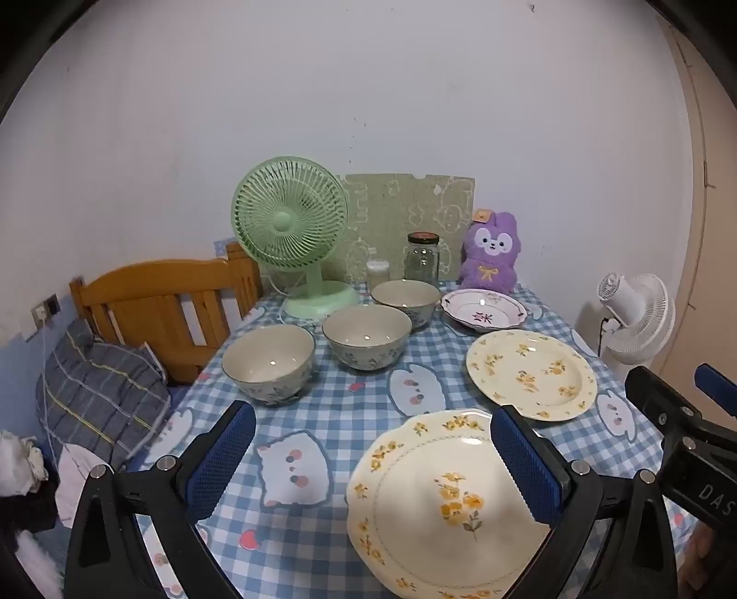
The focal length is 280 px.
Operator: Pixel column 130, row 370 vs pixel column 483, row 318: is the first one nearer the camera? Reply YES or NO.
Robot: NO.
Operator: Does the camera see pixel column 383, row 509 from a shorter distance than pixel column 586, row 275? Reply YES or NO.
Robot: YES.
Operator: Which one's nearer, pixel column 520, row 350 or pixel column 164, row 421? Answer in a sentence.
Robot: Pretty sure it's pixel column 520, row 350.
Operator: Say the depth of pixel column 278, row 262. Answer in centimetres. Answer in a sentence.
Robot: That's 49.5 centimeters.
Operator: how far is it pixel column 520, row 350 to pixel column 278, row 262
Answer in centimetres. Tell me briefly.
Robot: approx 45.0 centimeters
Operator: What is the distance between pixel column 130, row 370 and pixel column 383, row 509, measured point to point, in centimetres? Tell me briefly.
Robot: Approximately 90.3 centimeters.
